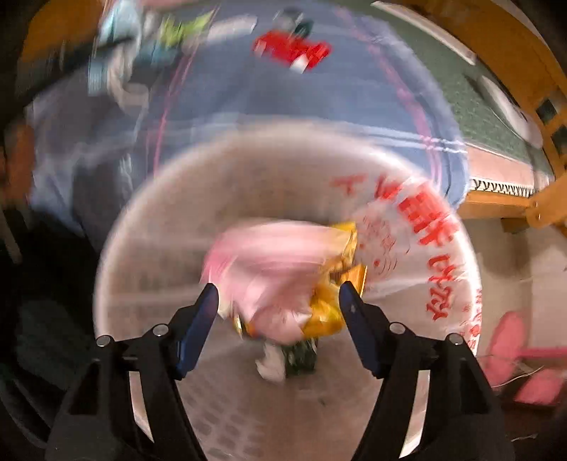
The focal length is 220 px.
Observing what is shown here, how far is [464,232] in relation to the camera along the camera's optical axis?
11.6cm

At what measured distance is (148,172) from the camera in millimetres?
191

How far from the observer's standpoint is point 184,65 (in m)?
0.246

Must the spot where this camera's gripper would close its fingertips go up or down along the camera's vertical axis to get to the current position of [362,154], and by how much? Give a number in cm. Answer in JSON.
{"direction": "up", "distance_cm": 8.9}

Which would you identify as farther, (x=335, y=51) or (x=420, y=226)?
(x=335, y=51)

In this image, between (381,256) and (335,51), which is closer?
(381,256)

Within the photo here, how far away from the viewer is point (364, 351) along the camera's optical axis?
0.072 meters

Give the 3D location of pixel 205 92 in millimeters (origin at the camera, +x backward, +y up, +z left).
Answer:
(-222, 172, 95)

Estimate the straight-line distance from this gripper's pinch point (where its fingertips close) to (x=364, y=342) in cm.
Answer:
6.5

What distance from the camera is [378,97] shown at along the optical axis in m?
0.236

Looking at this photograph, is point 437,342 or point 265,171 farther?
point 265,171

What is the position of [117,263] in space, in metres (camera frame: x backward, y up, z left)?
(-0.124, -0.024, 0.118)

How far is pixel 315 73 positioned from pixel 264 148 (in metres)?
0.200

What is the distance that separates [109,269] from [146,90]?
27.1cm

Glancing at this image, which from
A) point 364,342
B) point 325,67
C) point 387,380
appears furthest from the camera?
point 325,67

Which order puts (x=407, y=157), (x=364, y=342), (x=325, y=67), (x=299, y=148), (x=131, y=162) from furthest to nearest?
(x=325, y=67)
(x=407, y=157)
(x=131, y=162)
(x=299, y=148)
(x=364, y=342)

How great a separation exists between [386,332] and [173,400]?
2.96 inches

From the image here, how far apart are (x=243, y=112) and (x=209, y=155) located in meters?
0.110

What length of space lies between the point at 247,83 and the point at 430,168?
253mm

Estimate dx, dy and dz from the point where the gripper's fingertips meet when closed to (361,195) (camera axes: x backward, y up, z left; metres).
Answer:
(-0.033, 0.064, -0.062)

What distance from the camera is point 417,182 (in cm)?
13.0

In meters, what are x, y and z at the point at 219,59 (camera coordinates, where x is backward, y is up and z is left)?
(-0.249, 0.261, 0.095)

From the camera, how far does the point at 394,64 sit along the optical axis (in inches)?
10.87

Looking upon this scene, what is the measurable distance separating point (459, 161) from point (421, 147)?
3.08 inches

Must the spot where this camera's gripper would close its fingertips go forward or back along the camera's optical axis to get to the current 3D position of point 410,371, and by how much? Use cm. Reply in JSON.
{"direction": "back", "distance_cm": 8.2}

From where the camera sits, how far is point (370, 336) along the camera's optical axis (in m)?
0.071

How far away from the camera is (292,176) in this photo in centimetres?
15.7
